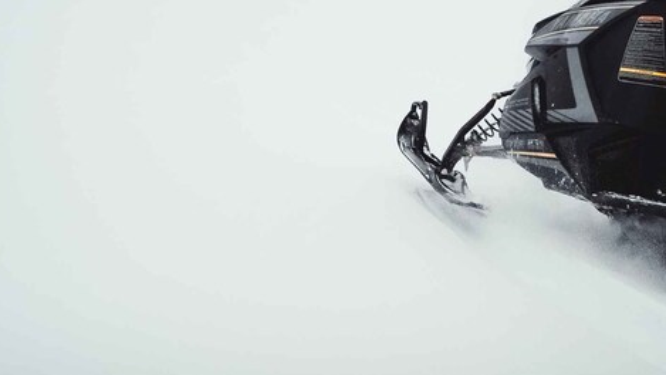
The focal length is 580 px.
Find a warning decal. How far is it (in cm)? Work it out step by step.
Pixel: (645, 54)
Edges: (642, 83), (651, 16)
Apparent size = √((651 - 642)² + (83 - 16)²) = 68 px
True size ≈ 15.8 cm
Distance = focal length · true size / apparent size = 580 · 15.8 / 68 = 134.8 cm
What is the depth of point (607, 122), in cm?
140.7
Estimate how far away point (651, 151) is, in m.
1.38
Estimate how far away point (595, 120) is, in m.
1.42
